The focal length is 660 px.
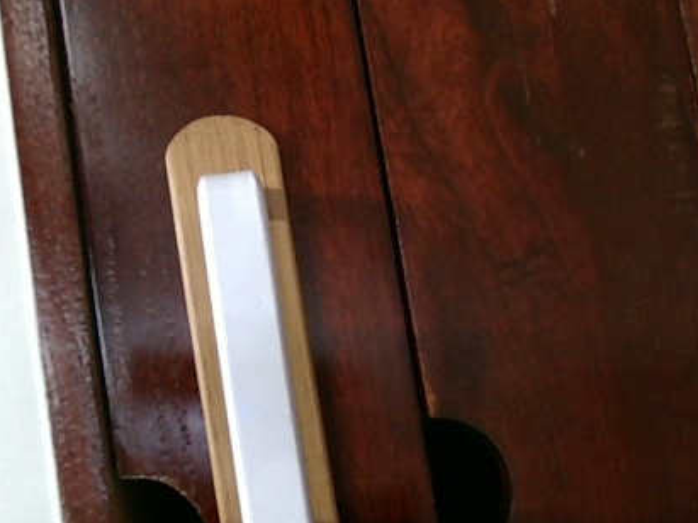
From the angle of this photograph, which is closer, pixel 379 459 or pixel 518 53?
pixel 379 459

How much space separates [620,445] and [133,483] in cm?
12.8

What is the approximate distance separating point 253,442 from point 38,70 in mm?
110

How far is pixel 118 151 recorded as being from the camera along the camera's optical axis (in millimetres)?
171

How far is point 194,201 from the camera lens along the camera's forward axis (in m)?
0.167

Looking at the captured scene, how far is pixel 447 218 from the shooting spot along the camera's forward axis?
0.177m

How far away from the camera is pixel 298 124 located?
0.577ft

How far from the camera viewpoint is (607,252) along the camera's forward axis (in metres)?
0.181

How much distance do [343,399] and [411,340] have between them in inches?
0.95

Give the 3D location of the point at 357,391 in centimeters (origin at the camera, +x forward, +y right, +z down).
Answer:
(16.8, 0.2, 3.4)

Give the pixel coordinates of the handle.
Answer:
(267,461)

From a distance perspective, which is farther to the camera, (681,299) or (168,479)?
(681,299)

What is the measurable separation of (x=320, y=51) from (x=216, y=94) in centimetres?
3.0

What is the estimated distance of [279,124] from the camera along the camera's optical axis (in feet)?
0.576

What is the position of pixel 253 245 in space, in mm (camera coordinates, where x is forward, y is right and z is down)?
(143, -20, -3)

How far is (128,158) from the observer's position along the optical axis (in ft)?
0.561

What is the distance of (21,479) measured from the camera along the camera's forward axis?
158 millimetres
